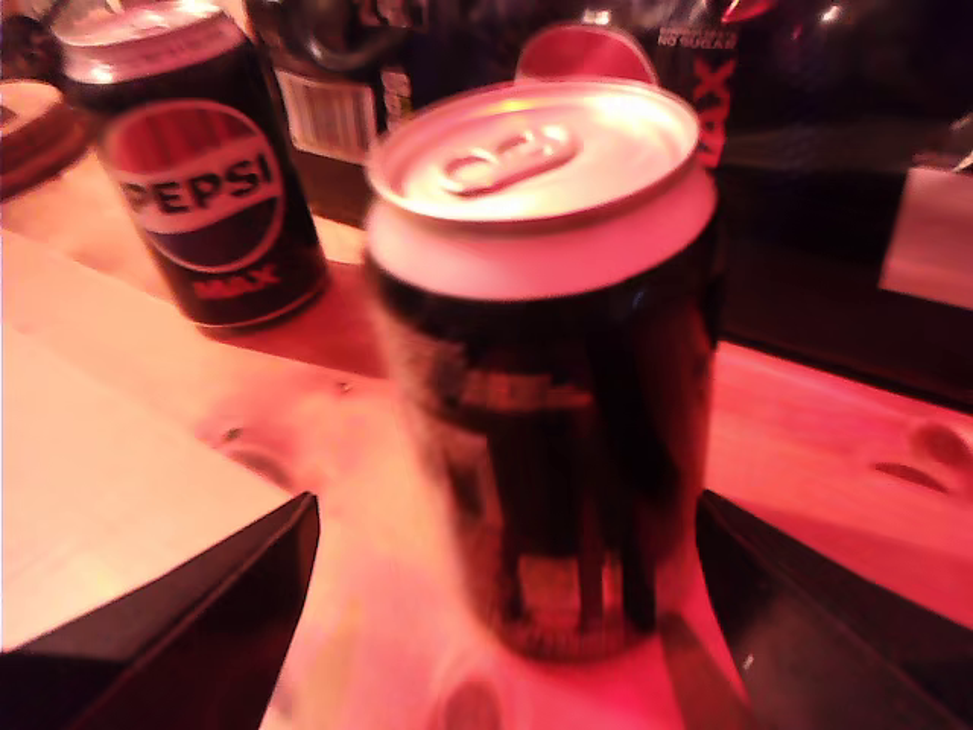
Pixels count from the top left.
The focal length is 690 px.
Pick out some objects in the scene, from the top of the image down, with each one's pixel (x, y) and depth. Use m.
- black soda can: [178, 102]; 0.227 m
- black soda can: [545, 269]; 0.099 m

